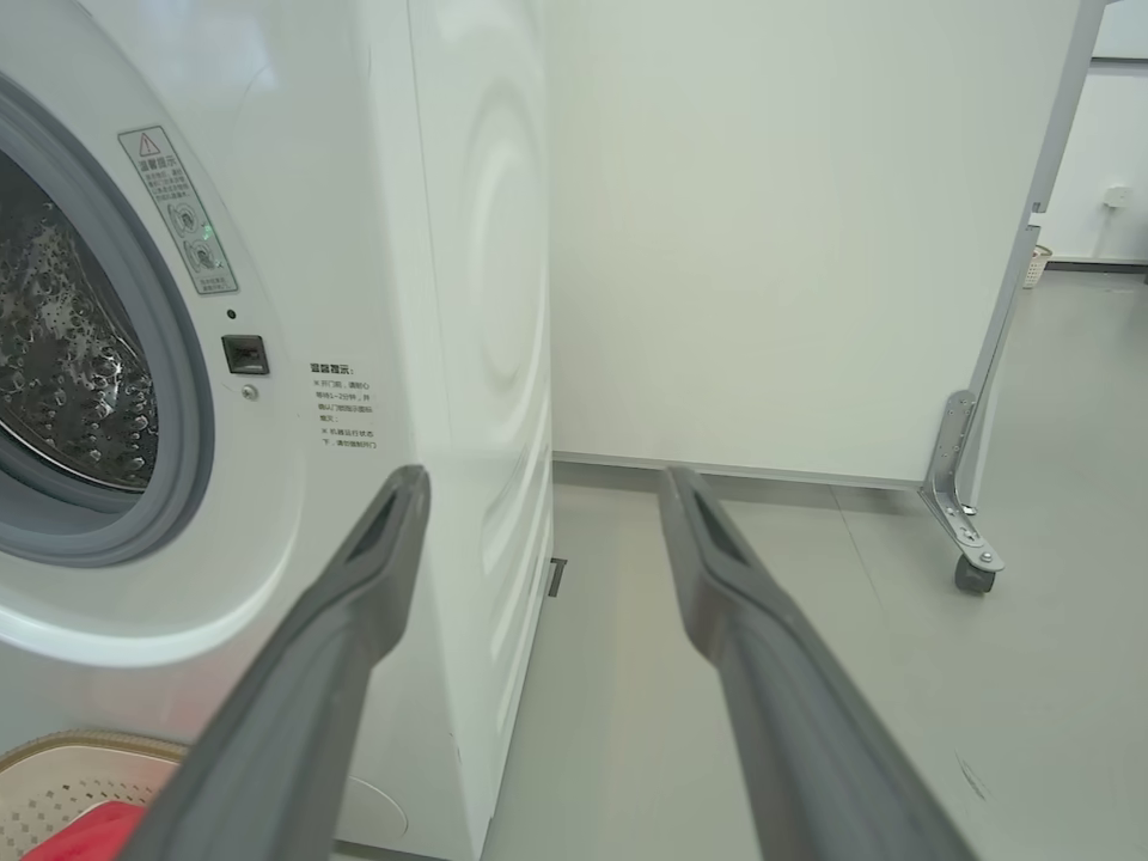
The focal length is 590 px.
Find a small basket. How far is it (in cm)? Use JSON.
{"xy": [72, 773], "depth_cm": 46.2}
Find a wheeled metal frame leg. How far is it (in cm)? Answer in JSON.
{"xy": [981, 563], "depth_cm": 73.4}
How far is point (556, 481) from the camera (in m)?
1.05
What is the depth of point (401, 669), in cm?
36.4
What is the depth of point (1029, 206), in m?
0.67
